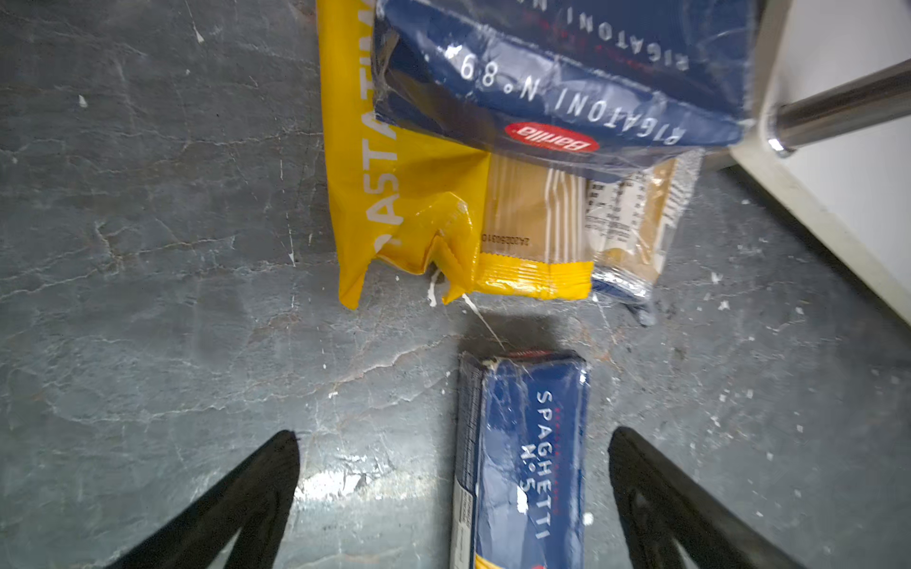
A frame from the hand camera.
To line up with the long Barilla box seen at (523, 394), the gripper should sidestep right.
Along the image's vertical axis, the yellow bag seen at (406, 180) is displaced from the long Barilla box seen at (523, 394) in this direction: up.
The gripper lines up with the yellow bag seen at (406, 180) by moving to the left.
